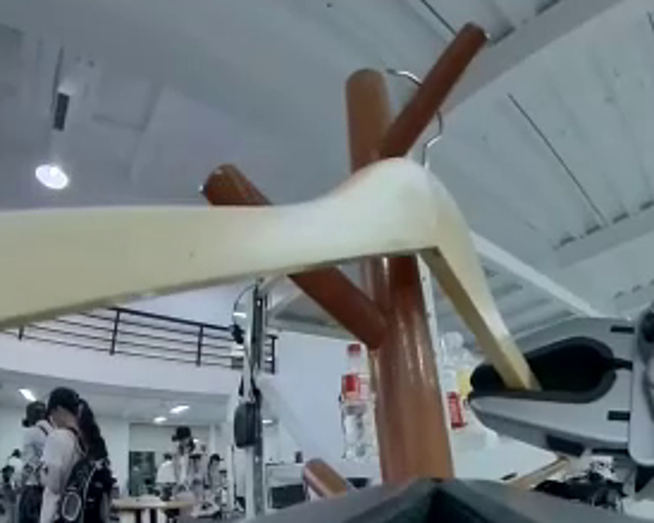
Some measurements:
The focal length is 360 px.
Prompt: What's the difference between how far the point at (142, 342) is and how far the pole located at (399, 352) is from the camera? Reply in plain English.
Response: Taking the pole located at (399, 352) as the reference, the point at (142, 342) is farther away by 463.2cm.

Prompt: What's the difference between how far the point at (538, 168) is and how far the point at (421, 383) is from the camera? Reply in plain English.
Response: Taking the point at (421, 383) as the reference, the point at (538, 168) is farther away by 175.2cm.

Prompt: What's the difference between how far the point at (633, 213) is and how far the point at (363, 132) is from the camera? Reply in plain English.
Response: Taking the point at (363, 132) as the reference, the point at (633, 213) is farther away by 202.5cm.

Prompt: What's the difference between how far the point at (519, 211) is and how far the point at (643, 400) is from the camera? Reply in plain English.
Response: Taking the point at (643, 400) as the reference, the point at (519, 211) is farther away by 216.7cm.

Prompt: If I drew a straight line from the point at (538, 168) to the pole located at (399, 352), how long would it be? Reply in plain English.
Response: Between the point at (538, 168) and the pole located at (399, 352), the distance is 220.8cm.

